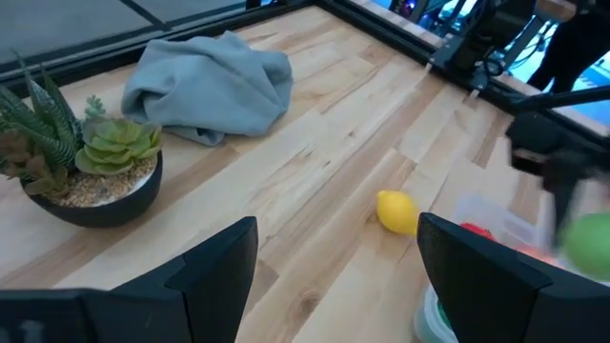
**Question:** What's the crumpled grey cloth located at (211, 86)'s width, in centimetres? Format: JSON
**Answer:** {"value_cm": 20.4}

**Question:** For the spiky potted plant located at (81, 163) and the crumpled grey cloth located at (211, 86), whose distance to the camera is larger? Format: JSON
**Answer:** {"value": "crumpled grey cloth"}

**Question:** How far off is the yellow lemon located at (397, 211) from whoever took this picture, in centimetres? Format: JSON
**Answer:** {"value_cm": 34.0}

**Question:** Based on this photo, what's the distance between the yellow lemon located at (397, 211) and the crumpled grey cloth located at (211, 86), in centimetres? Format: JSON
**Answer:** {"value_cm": 26.1}

